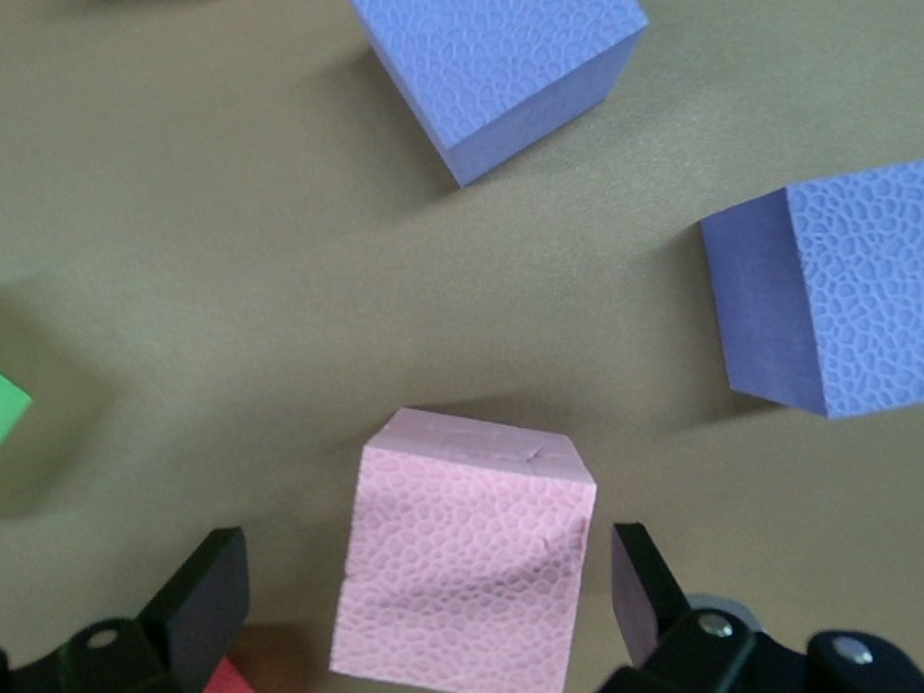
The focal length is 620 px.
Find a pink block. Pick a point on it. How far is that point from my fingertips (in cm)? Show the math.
Where the fingertips would meet: at (429, 536), depth ≈ 16.4 cm
Pink block: at (472, 515), depth ≈ 15.7 cm
Forward = object depth − fingertip depth = 15.7 − 16.4 = -0.7 cm
Right of the fingertips ≈ 1.1 cm
Down from the fingertips ≈ -0.8 cm
Total distance = √(forward² + right² + down²) = √((-0.7)² + 1.1² + (-0.8)²) = 1.5 cm
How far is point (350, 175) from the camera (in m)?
0.22
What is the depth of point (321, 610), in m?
0.22
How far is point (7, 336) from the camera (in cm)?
22.3
